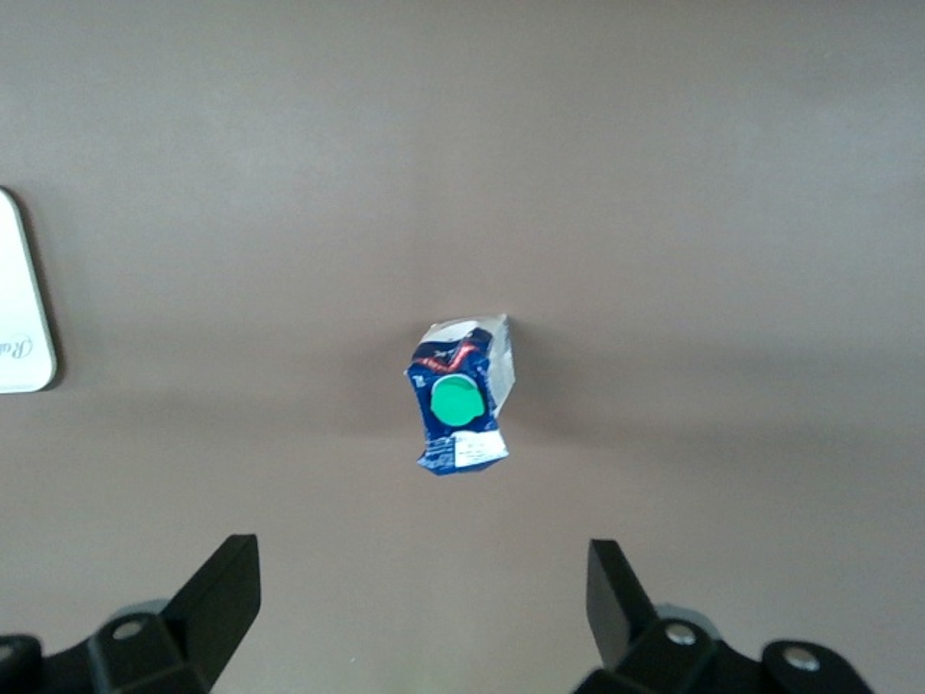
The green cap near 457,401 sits 22 centimetres from the gripper's fingertips.
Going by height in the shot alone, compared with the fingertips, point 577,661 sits lower.
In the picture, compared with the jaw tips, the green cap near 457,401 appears higher.
